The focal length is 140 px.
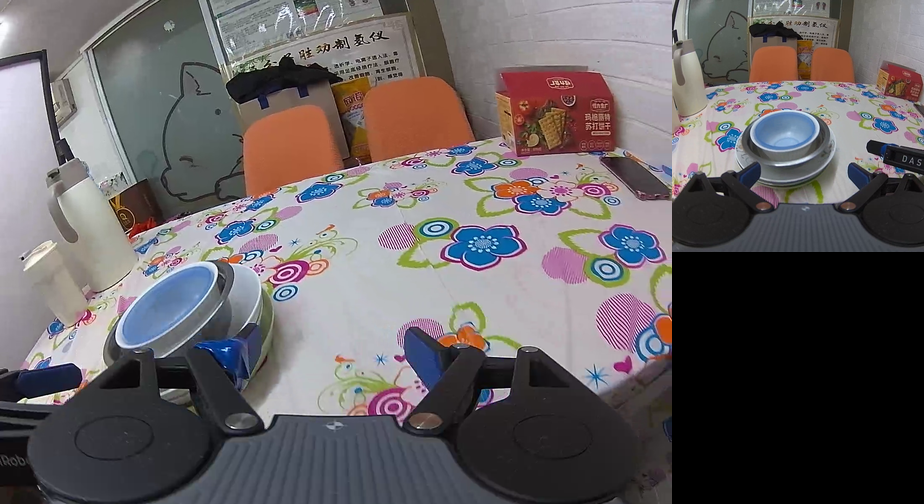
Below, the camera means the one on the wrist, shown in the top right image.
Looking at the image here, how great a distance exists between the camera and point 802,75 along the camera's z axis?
4.576ft

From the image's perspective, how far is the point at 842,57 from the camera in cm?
106.3

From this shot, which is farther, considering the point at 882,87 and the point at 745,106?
the point at 882,87

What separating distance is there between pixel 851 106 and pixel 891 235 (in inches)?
18.82

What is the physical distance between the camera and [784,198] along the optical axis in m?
0.204

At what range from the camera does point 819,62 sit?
104.9cm

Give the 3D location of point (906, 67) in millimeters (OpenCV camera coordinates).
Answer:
(572, -317, 564)

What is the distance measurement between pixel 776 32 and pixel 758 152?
127.6cm

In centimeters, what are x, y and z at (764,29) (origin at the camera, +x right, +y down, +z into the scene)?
(-32.6, -88.4, 109.5)

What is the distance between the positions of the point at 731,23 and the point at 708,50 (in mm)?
417

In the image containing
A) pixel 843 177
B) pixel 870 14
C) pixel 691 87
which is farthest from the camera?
pixel 870 14

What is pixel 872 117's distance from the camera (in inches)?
16.40

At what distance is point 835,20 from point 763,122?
152.7 cm

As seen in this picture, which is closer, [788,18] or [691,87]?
[691,87]

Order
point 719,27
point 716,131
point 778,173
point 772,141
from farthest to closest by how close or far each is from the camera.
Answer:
1. point 719,27
2. point 716,131
3. point 772,141
4. point 778,173

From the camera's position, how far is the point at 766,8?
1092 millimetres

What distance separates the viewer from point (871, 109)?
462 mm

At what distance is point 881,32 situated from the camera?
0.798 meters

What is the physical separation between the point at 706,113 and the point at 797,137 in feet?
1.109

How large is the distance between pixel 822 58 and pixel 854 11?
811 millimetres

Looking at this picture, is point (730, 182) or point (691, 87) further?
point (691, 87)

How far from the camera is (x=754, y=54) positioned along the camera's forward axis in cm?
98.4

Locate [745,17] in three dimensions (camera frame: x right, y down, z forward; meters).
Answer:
(-0.582, -1.146, 1.145)
